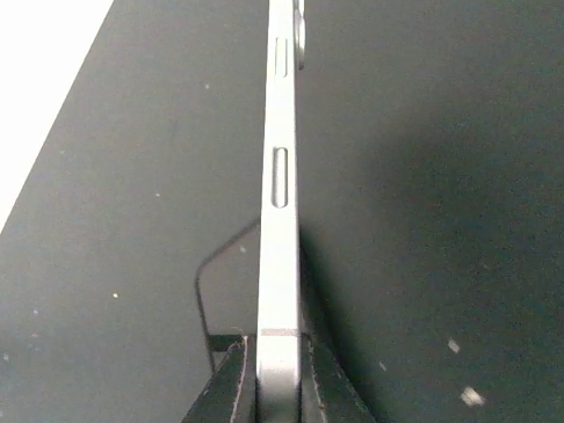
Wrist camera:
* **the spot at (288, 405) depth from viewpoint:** 69 mm
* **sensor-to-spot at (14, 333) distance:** 491 mm
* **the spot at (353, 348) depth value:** 196 mm
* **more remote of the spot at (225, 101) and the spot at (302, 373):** the spot at (225, 101)
